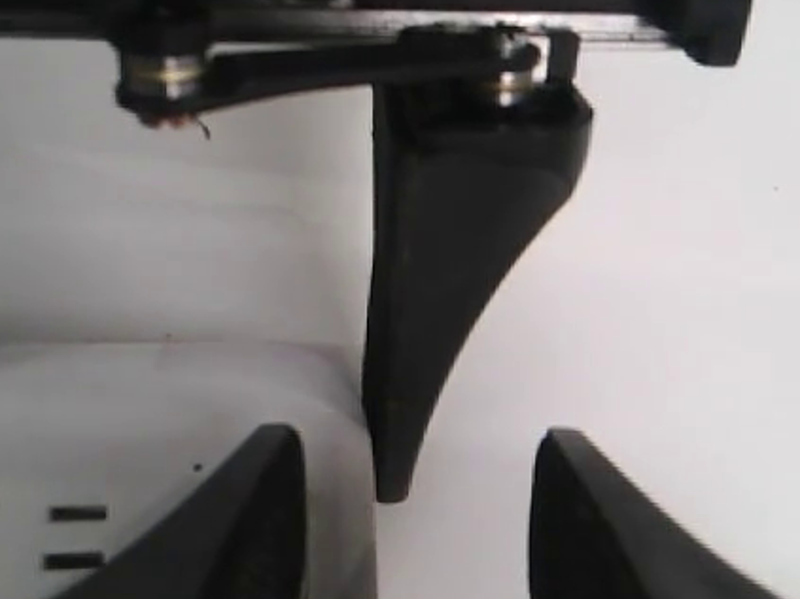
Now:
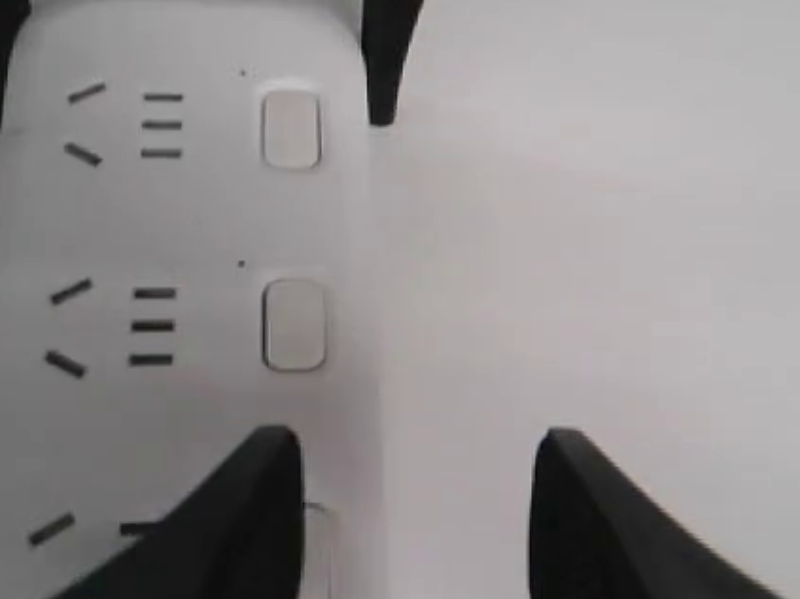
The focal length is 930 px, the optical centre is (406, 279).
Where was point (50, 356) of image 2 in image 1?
out of view
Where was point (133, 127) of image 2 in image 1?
[39, 570]
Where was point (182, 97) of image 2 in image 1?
[114, 514]
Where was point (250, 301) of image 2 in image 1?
out of view
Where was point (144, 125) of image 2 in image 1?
[56, 565]
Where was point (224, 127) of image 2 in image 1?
hidden
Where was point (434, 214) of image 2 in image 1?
out of view
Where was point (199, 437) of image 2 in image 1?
out of view
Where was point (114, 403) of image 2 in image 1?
out of view
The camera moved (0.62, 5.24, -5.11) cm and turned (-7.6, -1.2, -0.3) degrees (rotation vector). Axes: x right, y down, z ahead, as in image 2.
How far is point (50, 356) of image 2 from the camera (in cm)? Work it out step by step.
In image 1: out of view, so can't triangulate
Depth by eye ≈ 16.6 cm
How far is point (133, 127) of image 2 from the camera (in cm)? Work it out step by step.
In image 1: (39, 570)
Lens distortion: small
Corrected for the turn = (39, 570) rotated by (7.6, 1.2, 0.3) degrees = (71, 436)
Shift in y = 436 − 127 = 309 px
Pixels from centre = 436 − 279 = 157 px
Depth = (focal length × move down − pixels from centre × move ahead) / shift = (930 × 5.24 − 157 × (-5.11)) / 309 = (4873.2 − (-802.27)) / 309 = 5675.47 / 309 = 18.4 cm
